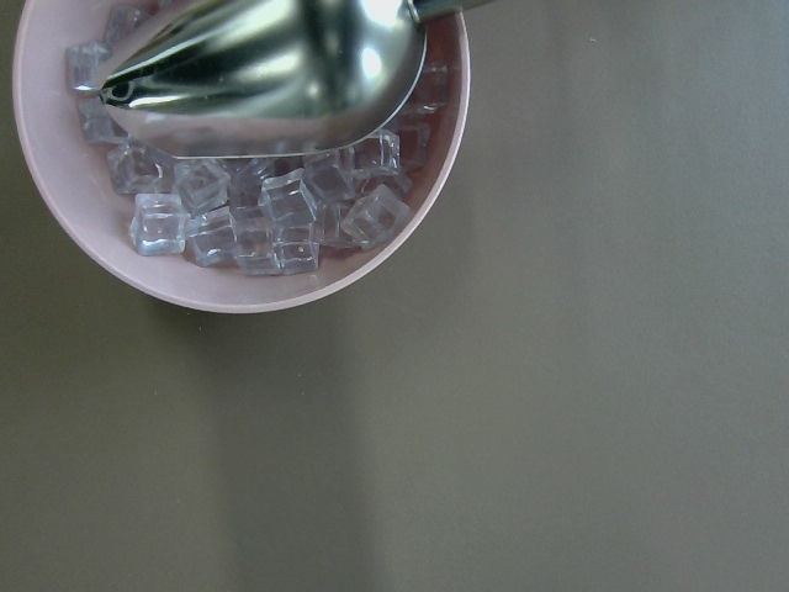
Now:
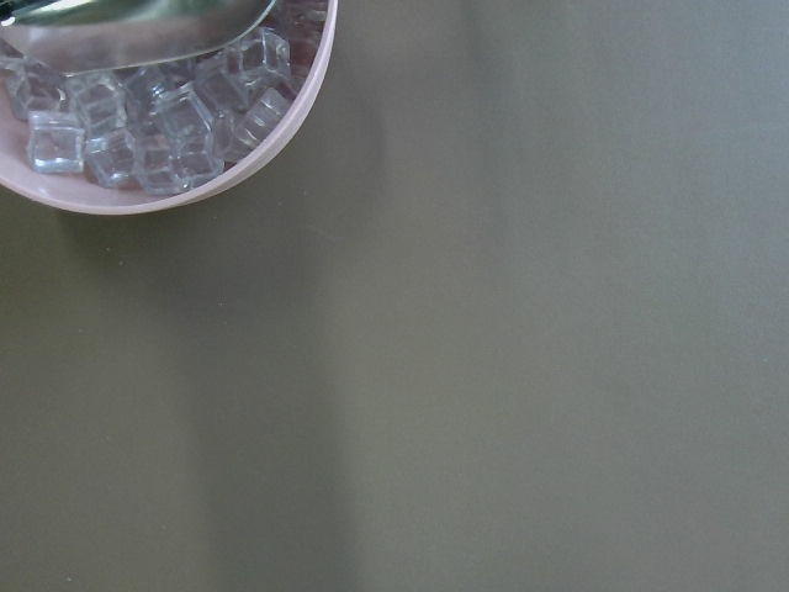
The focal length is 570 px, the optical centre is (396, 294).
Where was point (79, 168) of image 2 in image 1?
[179, 248]
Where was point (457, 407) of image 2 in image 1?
[530, 490]
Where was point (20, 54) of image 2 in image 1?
[125, 133]
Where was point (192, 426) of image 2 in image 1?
[263, 493]
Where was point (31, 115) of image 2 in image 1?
[138, 197]
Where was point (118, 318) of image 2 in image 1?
[194, 382]
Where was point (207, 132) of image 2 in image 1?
[312, 221]
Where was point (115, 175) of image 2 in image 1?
[211, 252]
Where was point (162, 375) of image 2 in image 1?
[235, 441]
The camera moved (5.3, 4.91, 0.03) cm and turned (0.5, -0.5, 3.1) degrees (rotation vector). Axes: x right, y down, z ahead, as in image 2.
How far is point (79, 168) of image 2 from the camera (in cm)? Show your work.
In image 1: (179, 248)
Lens distortion: small
With the camera's turn undone = (179, 248) rotated by (-0.5, 0.5, -3.1) degrees = (183, 265)
Shift in x = 183 − 79 = 104 px
Pixels from centre = 183 − 396 = -213 px
Depth = (focal length × move right − pixels from centre × move ahead) / shift = (570 × 5.3 − (-213) × 0.03) / 104 = (3021 − (-6.39)) / 104 = 3027.39 / 104 = 29.1 cm
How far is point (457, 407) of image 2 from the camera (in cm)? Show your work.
In image 1: (530, 490)
Lens distortion: small
With the camera's turn undone = (530, 490) rotated by (-0.5, 0.5, -3.1) degrees = (546, 488)
Shift in x = 546 − 457 = 89 px
Pixels from centre = 546 − 396 = 150 px
Depth = (focal length × move right − pixels from centre × move ahead) / shift = (570 × 5.3 − 150 × 0.03) / 89 = (3021 − 4.5) / 89 = 3016.5 / 89 = 33.9 cm
